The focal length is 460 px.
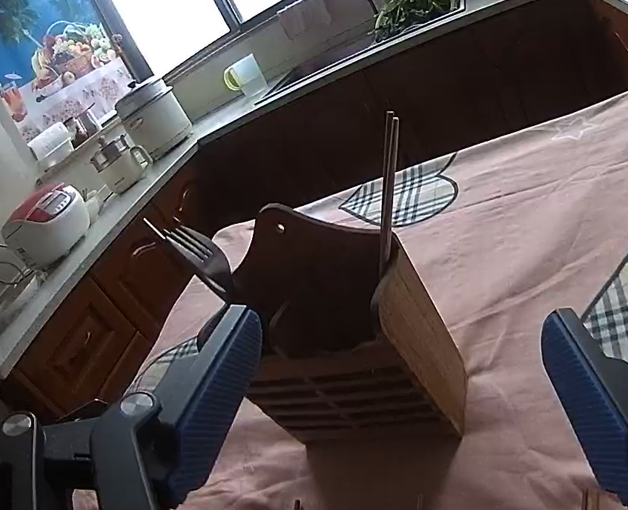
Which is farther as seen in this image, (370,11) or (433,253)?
(370,11)

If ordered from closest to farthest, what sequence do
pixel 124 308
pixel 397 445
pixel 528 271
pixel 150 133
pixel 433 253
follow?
pixel 397 445 → pixel 528 271 → pixel 433 253 → pixel 124 308 → pixel 150 133

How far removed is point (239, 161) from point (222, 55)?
2.345 ft

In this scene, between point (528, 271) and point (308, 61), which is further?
point (308, 61)

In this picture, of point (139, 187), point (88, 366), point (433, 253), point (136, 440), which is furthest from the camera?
point (139, 187)

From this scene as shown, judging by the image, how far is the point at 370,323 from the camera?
0.304 m

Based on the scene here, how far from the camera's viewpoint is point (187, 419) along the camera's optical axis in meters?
0.083

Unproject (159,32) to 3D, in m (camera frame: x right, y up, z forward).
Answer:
(-0.939, 1.215, 2.291)

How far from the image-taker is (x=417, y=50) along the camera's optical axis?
124.5 centimetres

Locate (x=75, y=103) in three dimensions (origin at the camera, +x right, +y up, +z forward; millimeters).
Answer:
(-1240, 702, 2002)

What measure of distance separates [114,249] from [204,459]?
4.441 feet

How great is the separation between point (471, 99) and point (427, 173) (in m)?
0.828

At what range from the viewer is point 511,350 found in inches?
12.95

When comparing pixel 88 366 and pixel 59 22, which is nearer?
pixel 88 366

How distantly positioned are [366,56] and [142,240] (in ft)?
3.003

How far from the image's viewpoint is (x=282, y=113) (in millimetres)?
1517

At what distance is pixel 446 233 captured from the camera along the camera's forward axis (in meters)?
0.489

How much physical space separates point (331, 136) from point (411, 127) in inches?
10.99

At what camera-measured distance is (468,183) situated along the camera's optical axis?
1.786 feet

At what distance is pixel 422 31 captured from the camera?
1206 millimetres

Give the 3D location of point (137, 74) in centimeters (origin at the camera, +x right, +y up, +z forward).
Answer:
(-108.1, 100.7, 240.4)

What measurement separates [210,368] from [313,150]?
5.029 ft

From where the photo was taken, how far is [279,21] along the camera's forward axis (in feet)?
6.031
